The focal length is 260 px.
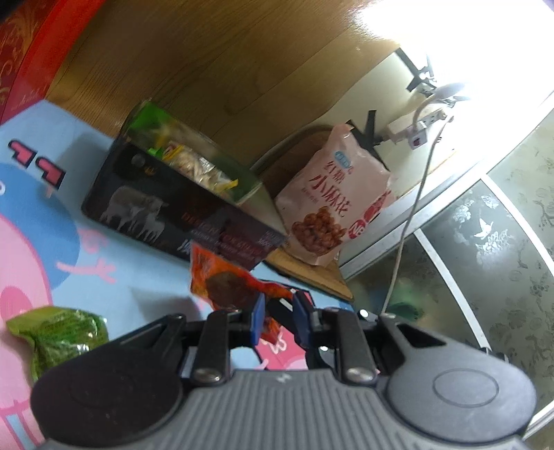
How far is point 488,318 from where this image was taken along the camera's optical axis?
45.3 centimetres

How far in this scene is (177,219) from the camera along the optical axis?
0.679 ft

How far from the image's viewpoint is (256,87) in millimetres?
306

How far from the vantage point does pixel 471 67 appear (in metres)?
0.343

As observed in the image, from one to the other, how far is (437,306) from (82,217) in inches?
27.91

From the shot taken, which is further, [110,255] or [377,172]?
[377,172]

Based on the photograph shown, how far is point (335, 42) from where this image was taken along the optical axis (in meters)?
0.276

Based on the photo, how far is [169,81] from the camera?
0.859 ft

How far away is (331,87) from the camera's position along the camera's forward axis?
32.7 centimetres

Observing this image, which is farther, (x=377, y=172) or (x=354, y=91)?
(x=377, y=172)

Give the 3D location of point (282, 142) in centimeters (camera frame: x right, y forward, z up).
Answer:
(-0.3, 41.3, 15.9)

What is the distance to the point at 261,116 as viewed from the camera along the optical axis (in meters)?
0.347

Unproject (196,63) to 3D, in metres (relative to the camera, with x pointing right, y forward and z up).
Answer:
(-0.110, 0.256, 0.217)

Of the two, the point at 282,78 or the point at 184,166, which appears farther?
the point at 282,78

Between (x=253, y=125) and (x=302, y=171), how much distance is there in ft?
0.367

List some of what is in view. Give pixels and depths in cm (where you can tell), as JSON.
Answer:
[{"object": "dark open cardboard box", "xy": [180, 204], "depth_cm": 19.7}, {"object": "blue cartoon mat", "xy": [104, 277], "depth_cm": 15.6}, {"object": "orange-red plastic snack packet", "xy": [222, 280]}]

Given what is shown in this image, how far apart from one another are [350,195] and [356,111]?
0.503ft

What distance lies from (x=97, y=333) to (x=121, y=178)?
111mm
